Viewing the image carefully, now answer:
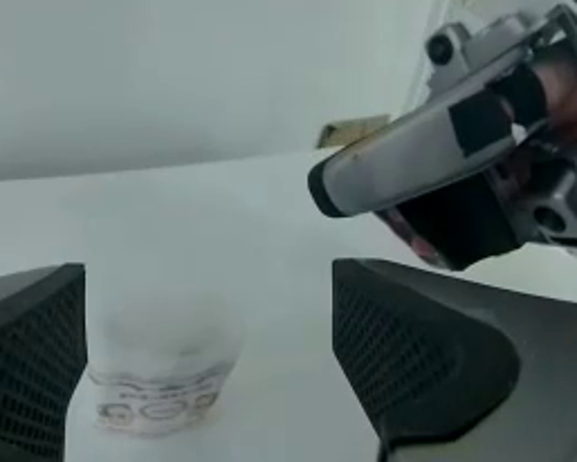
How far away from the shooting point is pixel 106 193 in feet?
1.139

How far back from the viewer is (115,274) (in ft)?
0.882

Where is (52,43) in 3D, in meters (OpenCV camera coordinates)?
(-0.265, -0.198, 0.280)

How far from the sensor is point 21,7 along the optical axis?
0.227 metres

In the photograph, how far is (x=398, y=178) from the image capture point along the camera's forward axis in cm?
13.0

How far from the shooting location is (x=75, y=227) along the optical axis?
0.289 m

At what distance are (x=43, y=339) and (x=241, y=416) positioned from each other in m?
0.181

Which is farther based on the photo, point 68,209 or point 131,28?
point 131,28

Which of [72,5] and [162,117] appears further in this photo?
[162,117]

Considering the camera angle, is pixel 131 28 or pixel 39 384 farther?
pixel 131 28

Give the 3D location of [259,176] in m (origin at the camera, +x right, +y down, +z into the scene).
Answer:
(-0.041, -0.079, 0.500)

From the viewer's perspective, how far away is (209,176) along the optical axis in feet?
1.491

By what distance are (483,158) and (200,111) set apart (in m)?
0.498

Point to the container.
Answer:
(160, 355)

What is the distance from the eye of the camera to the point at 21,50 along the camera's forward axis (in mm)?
256

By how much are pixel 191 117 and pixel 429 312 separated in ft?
1.768

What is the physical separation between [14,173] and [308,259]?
36.6 centimetres

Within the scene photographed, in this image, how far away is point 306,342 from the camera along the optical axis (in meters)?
0.291
